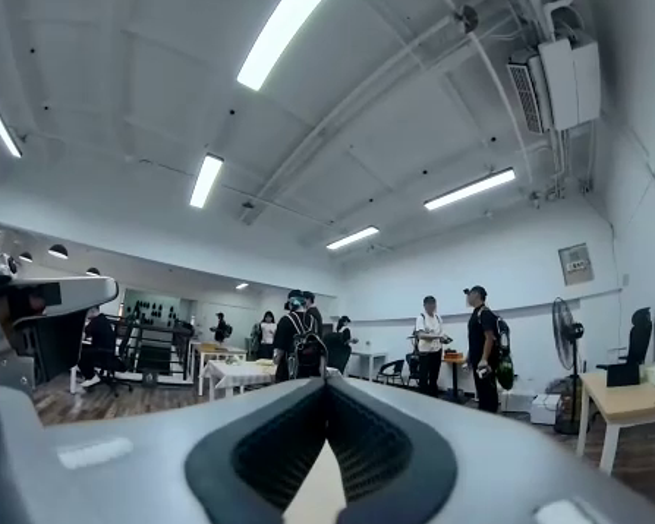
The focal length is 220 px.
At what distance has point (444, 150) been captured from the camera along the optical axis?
8.754ft

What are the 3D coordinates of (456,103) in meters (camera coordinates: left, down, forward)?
(-1.465, -1.820, 1.993)

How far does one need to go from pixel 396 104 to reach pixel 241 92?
1.81 meters

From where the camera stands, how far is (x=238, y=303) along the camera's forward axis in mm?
6276

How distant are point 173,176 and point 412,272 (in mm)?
5155

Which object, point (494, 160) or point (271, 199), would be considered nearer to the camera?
point (494, 160)

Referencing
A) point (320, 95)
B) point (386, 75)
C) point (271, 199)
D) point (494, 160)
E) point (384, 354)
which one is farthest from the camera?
point (384, 354)

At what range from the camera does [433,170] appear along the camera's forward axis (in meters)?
3.06

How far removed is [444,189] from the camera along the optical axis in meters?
3.41

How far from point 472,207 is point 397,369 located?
3.44m

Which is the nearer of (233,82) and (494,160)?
(233,82)

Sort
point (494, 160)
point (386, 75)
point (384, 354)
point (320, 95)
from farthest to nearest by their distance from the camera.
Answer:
1. point (384, 354)
2. point (494, 160)
3. point (320, 95)
4. point (386, 75)

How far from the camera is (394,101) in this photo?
2104 mm

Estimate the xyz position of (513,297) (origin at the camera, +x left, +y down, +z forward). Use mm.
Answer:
(-3084, 581, 2992)

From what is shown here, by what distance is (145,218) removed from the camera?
3.33 m

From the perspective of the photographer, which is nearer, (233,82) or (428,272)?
(233,82)

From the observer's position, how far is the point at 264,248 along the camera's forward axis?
16.182 feet

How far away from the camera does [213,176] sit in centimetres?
238.1

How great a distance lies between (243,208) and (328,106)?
2773mm

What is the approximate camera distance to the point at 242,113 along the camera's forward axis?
7.930ft

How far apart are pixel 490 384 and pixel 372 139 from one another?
3374 mm

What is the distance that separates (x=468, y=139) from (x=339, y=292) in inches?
189.84

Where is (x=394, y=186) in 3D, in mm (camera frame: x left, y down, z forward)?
(-1131, -1272, 3521)
